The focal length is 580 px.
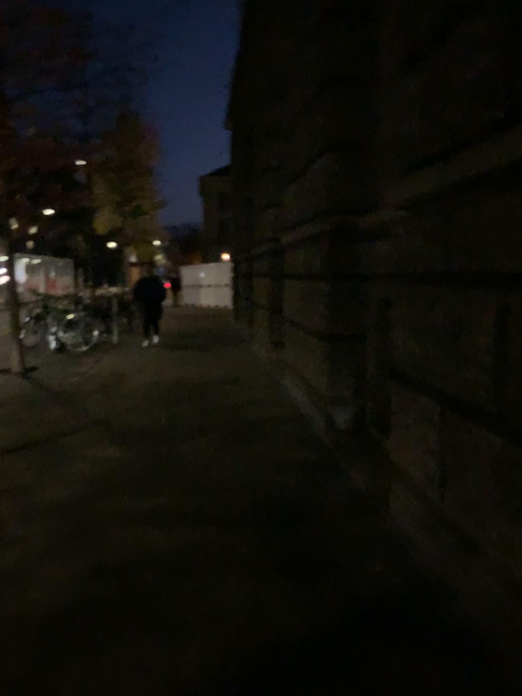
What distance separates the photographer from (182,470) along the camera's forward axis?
4020 millimetres

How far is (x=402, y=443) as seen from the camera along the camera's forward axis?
3000 millimetres

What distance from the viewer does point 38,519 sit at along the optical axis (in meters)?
3.27

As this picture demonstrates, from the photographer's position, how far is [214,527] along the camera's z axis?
3.10 m

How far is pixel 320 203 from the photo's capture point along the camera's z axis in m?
4.83

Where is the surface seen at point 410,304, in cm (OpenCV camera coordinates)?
(73, -17, 282)

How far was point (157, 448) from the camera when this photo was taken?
4562 mm

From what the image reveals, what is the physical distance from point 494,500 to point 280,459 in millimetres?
2305

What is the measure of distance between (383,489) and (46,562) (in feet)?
6.03

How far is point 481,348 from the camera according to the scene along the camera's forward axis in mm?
2125

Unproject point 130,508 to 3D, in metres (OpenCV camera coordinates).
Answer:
(-0.75, 0.97, 3.38)

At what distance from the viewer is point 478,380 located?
2.15 m

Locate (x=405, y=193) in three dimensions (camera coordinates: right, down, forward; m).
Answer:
(0.69, -0.70, 2.76)

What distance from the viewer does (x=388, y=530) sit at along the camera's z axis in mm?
2986
